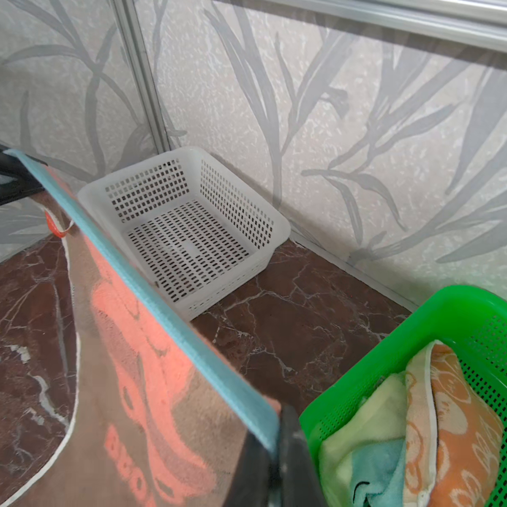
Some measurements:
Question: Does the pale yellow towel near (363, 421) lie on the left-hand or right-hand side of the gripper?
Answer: right

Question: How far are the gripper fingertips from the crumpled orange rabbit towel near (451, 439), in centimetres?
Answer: 31

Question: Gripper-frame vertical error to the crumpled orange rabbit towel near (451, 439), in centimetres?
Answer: down: 21

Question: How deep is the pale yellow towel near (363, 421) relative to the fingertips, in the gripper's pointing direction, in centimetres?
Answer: 17

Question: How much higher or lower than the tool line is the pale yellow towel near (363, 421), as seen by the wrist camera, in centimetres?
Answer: down: 26

